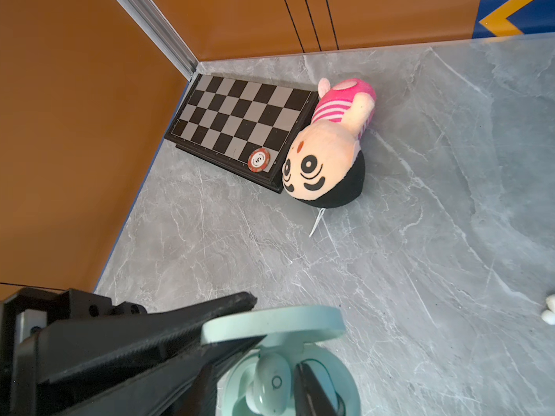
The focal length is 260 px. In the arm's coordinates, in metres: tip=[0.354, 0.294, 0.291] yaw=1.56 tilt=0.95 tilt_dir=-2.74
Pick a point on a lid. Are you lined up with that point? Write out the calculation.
Lid: pixel (306, 324)
Where the gripper would land if lowered vertically: (276, 369)
Offset right in the picture ≈ 0.021 m
Offset up in the picture ≈ 0.016 m
Picture right, in the arm's axes = (cos(yaw), sin(yaw)) = (cos(1.56), sin(1.56)) = (0.011, 1.000)
Picture up, in the arm's axes = (-sin(yaw), cos(yaw)) = (-1.000, 0.011)
Move = offset right × picture right + offset up × picture up = 0.021 × (0.011, 1.000) + 0.016 × (-1.000, 0.011) = (-0.016, 0.021) m
Target = tip + move = (0.354, 0.294) + (-0.016, 0.021) = (0.338, 0.315) m
Length of the move = √((-0.016)² + 0.021²) = 0.026 m
Lined up (within 0.02 m)? 0.026 ≥ 0.02, so no
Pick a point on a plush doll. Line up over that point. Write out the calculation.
Plush doll: pixel (324, 164)
Where the gripper would land if lowered vertically: (276, 369)
Offset right in the picture ≈ -0.003 m
Offset up in the picture ≈ 0.191 m
Picture right, in the arm's axes = (cos(yaw), sin(yaw)) = (cos(1.56), sin(1.56)) = (0.011, 1.000)
Picture up, in the arm's axes = (-sin(yaw), cos(yaw)) = (-1.000, 0.011)
Move = offset right × picture right + offset up × picture up = -0.003 × (0.011, 1.000) + 0.191 × (-1.000, 0.011) = (-0.191, -0.001) m
Target = tip + move = (0.354, 0.294) + (-0.191, -0.001) = (0.163, 0.293) m
Length of the move = √((-0.191)² + (-0.001)²) = 0.191 m
Lined up before the move (within 0.02 m)? 0.191 ≥ 0.02, so no
